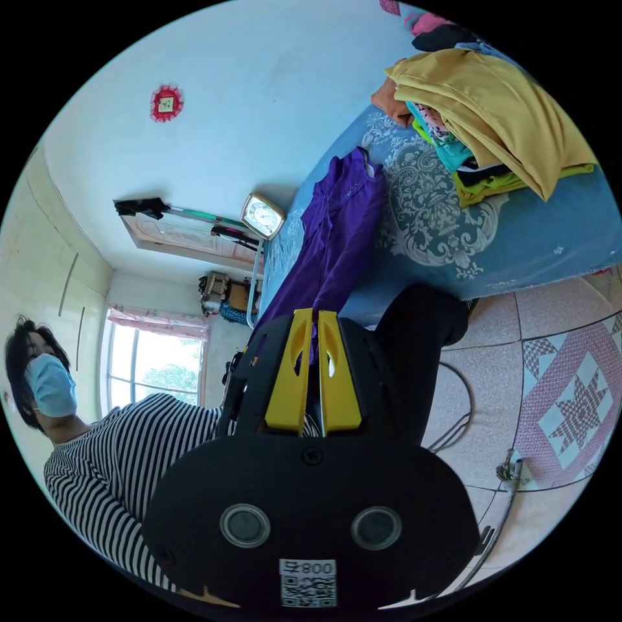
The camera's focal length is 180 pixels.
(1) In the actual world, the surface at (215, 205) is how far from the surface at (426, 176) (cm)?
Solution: 205.8 centimetres
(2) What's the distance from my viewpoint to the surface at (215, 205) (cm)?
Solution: 162.8 centimetres
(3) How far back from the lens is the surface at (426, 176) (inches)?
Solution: 16.2 inches
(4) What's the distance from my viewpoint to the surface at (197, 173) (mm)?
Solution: 1176 millimetres
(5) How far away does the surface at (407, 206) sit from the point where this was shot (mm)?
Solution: 469 millimetres
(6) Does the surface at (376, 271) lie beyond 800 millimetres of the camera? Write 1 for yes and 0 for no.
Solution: 0
